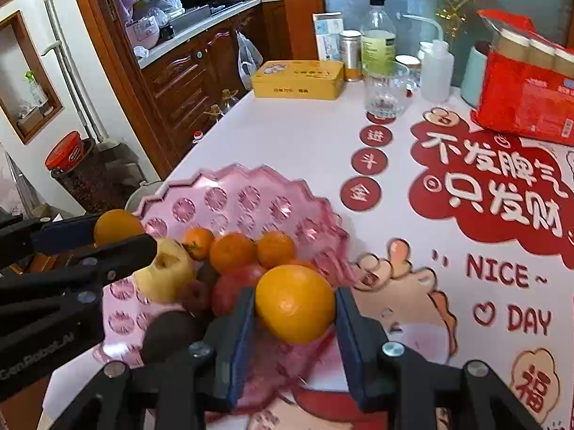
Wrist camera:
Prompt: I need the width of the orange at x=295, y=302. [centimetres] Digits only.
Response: 3.1

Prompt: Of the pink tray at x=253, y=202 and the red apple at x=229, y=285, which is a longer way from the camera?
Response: pink tray

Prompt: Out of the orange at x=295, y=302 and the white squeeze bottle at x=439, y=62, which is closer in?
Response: orange

